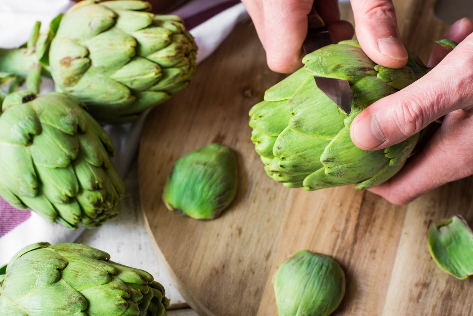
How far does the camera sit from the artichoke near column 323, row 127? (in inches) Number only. 12
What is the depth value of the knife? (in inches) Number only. 11
